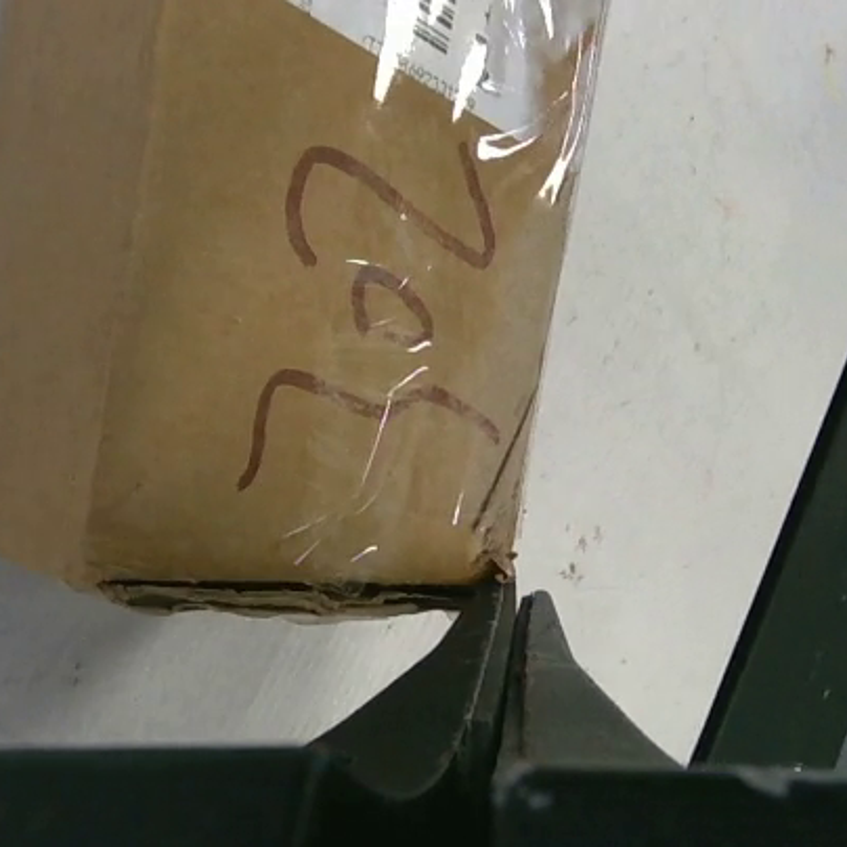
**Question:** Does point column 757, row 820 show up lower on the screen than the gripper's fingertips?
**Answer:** Yes.

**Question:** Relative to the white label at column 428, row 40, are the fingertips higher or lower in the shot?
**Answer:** In the shot, the fingertips appear lower than the white label at column 428, row 40.

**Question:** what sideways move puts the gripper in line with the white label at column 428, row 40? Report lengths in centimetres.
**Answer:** My estimate is 1.1 centimetres to the left.

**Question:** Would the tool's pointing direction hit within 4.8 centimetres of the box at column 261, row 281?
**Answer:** No.

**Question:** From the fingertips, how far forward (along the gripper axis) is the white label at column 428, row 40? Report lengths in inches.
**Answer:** Looks like 1.4 inches.

